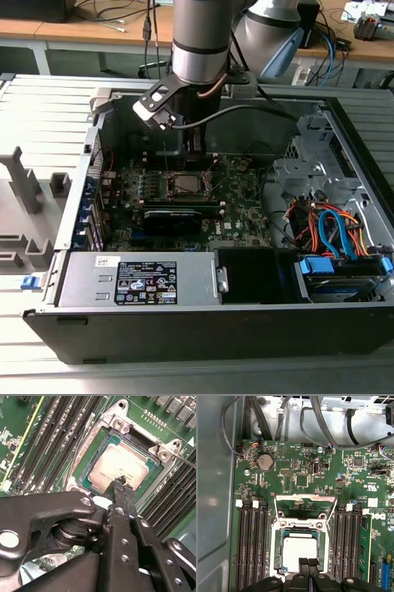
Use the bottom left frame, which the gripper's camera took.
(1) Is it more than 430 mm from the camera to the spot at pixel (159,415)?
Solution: nope
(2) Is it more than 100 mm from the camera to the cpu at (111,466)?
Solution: yep
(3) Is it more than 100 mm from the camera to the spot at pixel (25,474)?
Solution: yep
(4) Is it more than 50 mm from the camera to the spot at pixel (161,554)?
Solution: yep
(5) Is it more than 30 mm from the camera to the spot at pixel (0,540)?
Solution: yep
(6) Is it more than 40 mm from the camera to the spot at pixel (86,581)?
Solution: yep
